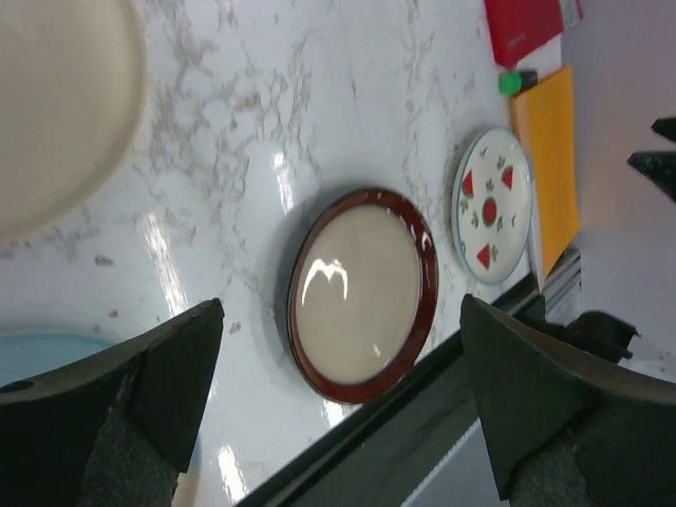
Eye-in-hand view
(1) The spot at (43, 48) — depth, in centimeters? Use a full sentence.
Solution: The spot at (43, 48) has a depth from the camera of 21.7 centimeters.
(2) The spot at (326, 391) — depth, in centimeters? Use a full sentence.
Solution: The spot at (326, 391) has a depth from the camera of 35.7 centimeters.
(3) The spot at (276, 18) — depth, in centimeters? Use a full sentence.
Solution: The spot at (276, 18) has a depth from the camera of 31.2 centimeters.
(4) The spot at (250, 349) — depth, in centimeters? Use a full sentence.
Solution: The spot at (250, 349) has a depth from the camera of 32.4 centimeters.
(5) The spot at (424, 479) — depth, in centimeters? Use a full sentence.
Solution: The spot at (424, 479) has a depth from the camera of 51.0 centimeters.
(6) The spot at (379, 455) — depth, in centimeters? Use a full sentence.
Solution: The spot at (379, 455) has a depth from the camera of 44.6 centimeters.
